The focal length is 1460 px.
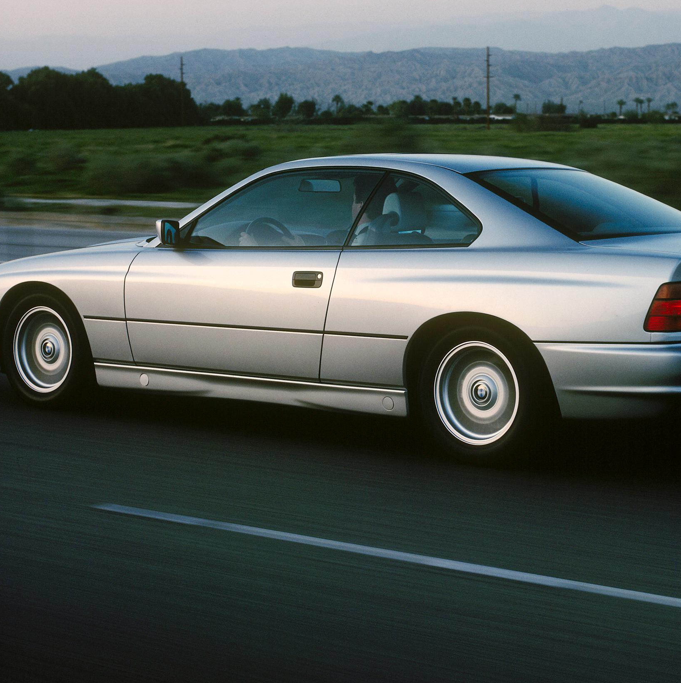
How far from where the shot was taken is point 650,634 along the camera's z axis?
471 cm

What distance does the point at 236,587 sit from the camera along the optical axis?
206 inches

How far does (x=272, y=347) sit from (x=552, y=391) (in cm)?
160

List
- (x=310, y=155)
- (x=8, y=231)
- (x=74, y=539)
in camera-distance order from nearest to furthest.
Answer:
(x=74, y=539)
(x=8, y=231)
(x=310, y=155)

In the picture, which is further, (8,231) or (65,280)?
(8,231)

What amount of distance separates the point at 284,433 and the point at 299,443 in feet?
1.00

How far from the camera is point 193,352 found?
7986 millimetres

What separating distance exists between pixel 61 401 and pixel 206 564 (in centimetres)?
332

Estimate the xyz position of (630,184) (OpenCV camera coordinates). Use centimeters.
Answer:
(583, -314, 2904)

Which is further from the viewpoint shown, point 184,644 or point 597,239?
point 597,239

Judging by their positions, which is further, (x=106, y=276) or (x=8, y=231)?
(x=8, y=231)

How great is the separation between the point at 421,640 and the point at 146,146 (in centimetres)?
7669

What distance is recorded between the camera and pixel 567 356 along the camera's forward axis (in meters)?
6.72

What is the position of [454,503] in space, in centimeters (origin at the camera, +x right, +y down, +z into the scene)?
(50, 71, 645)

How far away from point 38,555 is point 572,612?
2.05 meters

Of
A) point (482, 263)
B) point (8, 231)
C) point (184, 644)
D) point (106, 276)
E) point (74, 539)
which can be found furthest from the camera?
point (8, 231)

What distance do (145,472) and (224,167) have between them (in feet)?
127

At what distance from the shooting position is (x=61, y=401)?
8.61 metres

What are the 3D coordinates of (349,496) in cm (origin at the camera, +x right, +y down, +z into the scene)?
(4, 69, 657)

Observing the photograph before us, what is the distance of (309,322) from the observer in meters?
7.50

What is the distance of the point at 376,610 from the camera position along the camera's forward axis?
4.97m

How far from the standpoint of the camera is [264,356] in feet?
25.2

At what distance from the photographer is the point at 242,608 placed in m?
5.01
